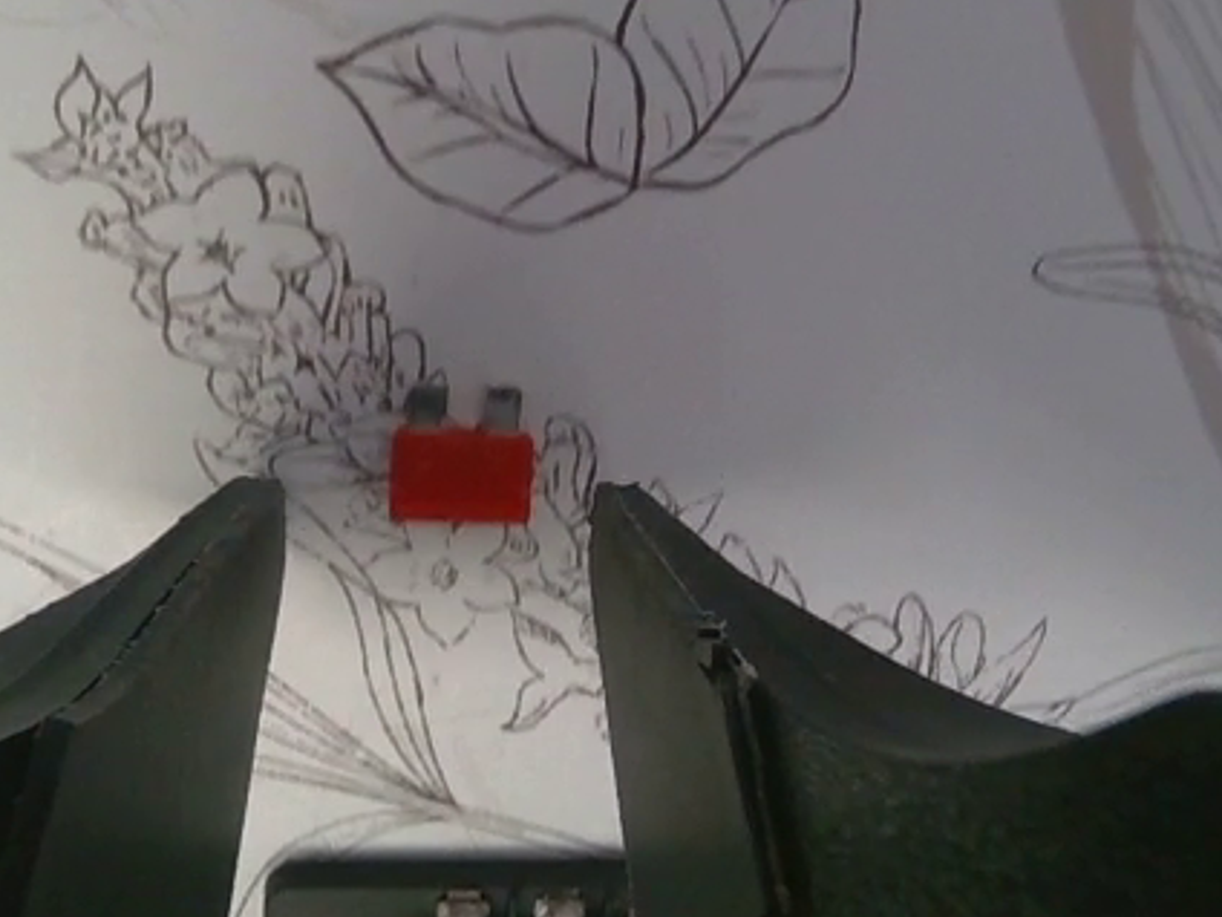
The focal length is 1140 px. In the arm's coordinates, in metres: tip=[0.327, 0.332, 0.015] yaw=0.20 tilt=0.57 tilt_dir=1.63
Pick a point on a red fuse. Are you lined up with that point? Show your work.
Red fuse: at (459, 474)
Going straight down, the gripper lands at: (408, 500)
Offset right in the image: about 0.007 m
Offset up in the image: about 0.004 m
Image right, in the arm's axes = (cos(yaw), sin(yaw)) = (cos(0.20), sin(0.20)) = (0.980, 0.199)
Image up, in the arm's axes = (-sin(yaw), cos(yaw)) = (-0.199, 0.980)
Move = offset right * image right + offset up * image up = 0.007 * (0.980, 0.199) + 0.004 * (-0.199, 0.980) = (0.006, 0.005) m
Target = tip + move = (0.327, 0.332) + (0.006, 0.005) = (0.333, 0.337) m
Length of the move = sqrt(0.006^2 + 0.005^2) = 0.008 m
Lined up (within 0.02 m)? 0.008 < 0.02, so yes
